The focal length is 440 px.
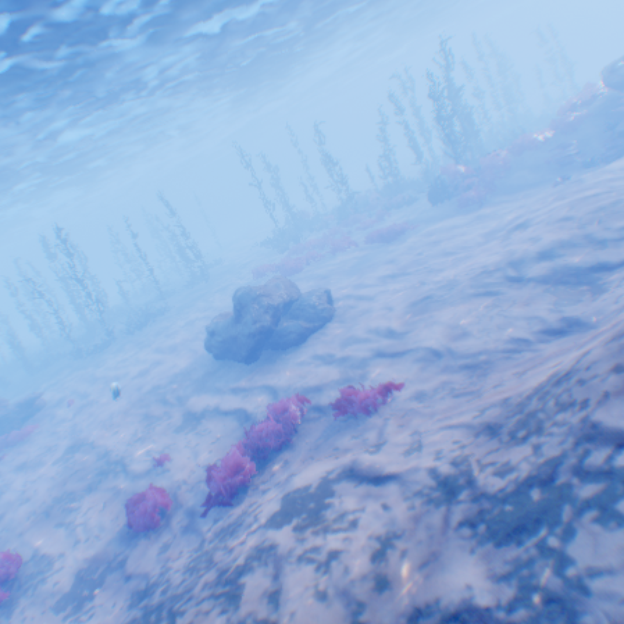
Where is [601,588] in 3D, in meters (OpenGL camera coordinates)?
(2.07, -1.99, -3.71)

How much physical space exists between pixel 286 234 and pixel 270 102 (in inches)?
872

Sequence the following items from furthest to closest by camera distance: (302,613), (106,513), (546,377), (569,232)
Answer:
(569,232) > (106,513) > (546,377) > (302,613)

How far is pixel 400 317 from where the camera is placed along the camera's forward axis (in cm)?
1375

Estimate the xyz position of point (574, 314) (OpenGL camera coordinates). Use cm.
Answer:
(523, 1, -971)

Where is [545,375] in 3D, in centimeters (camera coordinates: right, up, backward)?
(314, -83, -661)

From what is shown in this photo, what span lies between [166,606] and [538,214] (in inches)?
581

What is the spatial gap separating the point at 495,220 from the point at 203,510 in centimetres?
1547

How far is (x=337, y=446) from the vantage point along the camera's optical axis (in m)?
8.76

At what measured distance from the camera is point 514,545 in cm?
438

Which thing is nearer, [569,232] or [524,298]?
[524,298]

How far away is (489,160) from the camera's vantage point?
2325 centimetres

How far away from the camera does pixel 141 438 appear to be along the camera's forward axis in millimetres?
13904

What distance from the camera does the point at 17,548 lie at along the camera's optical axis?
11.0 metres

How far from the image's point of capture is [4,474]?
51.0 ft

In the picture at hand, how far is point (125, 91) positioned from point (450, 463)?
23783 mm

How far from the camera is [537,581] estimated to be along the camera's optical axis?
4.04 metres

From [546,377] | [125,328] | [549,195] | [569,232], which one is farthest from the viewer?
[125,328]

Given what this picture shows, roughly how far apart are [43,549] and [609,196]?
681 inches

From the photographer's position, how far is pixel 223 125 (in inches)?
1970

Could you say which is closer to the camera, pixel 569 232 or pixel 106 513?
pixel 106 513

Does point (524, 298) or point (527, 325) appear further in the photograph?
point (524, 298)

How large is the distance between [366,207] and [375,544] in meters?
29.3
